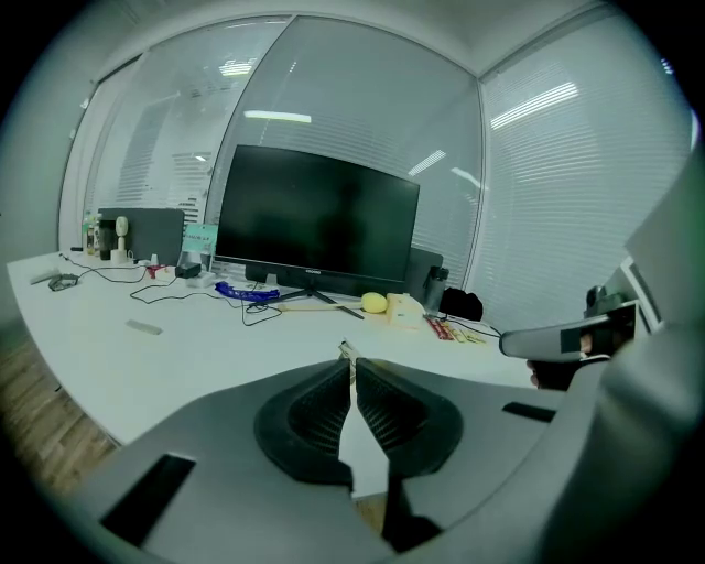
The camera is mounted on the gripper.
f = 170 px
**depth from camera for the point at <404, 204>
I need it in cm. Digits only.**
51.1

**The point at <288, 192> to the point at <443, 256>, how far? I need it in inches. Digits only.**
28.4

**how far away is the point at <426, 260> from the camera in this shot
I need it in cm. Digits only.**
66.4

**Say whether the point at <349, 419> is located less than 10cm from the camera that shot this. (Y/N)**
N

